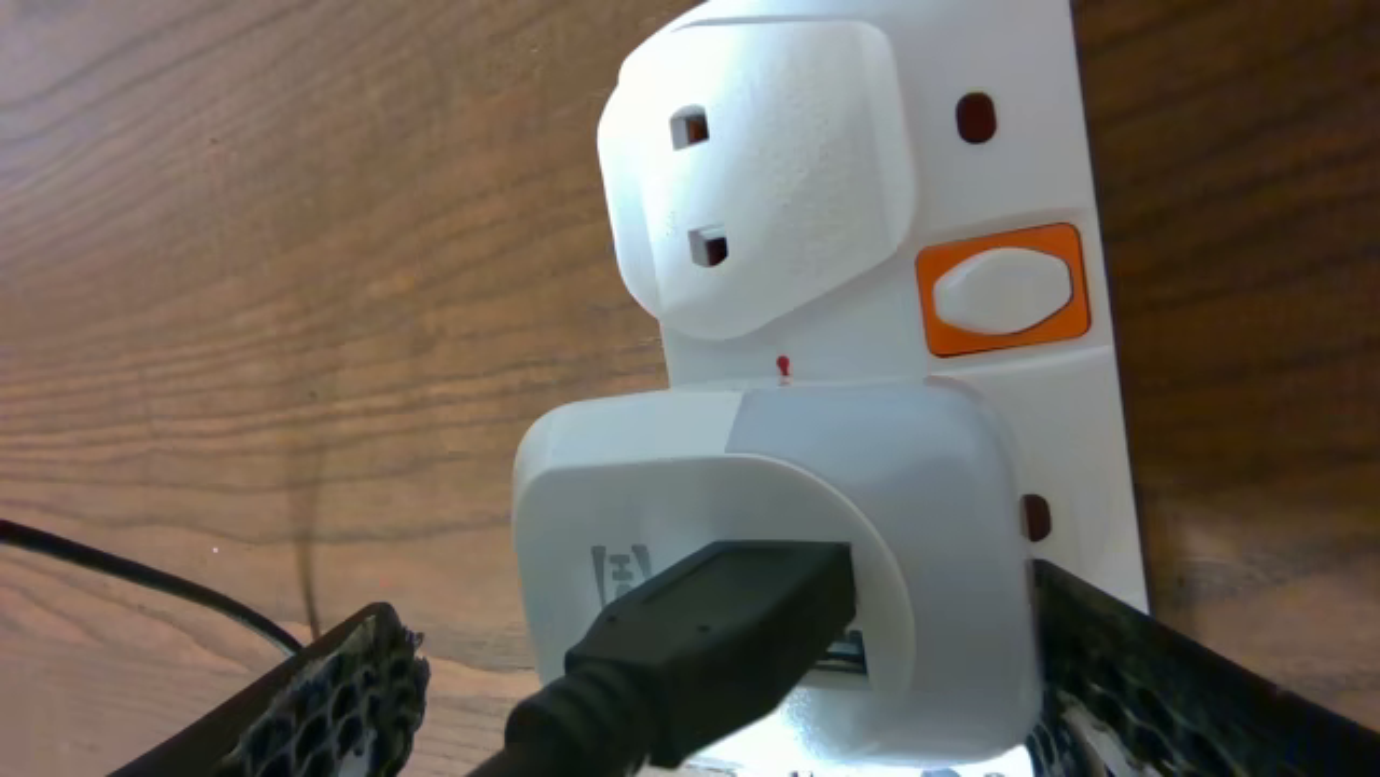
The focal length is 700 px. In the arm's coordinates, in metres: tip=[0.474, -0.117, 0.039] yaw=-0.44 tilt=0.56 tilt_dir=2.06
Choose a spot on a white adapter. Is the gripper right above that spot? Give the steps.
White adapter: at (846, 141)
Going straight down, the gripper lands at: (795, 538)
Error right in the picture ≈ 0.016 m
Error up in the picture ≈ 0.069 m
Picture right, in the arm's axes = (cos(yaw), sin(yaw)) = (cos(-0.44), sin(-0.44)) = (0.905, -0.426)
Picture up, in the arm's axes = (-sin(yaw), cos(yaw)) = (0.426, 0.905)
Move = error right × picture right + error up × picture up = 0.016 × (0.905, -0.426) + 0.069 × (0.426, 0.905) = (0.044, 0.056) m
Goal = tip + move = (0.474, -0.117) + (0.044, 0.056) = (0.518, -0.061) m
Length of the move = √(0.044² + 0.056²) = 0.071 m
Lined up (within 0.02 m)? 0.071 ≥ 0.02, so no
